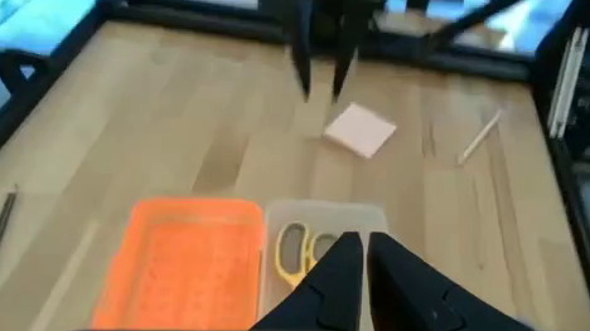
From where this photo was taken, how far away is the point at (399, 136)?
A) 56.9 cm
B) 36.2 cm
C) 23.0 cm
A
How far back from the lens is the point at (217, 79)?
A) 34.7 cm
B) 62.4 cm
B
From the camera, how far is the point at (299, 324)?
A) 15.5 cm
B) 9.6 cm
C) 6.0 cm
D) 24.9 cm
C
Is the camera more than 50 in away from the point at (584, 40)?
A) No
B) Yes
A
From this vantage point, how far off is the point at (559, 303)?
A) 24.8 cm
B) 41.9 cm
B
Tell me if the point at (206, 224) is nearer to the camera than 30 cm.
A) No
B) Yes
A
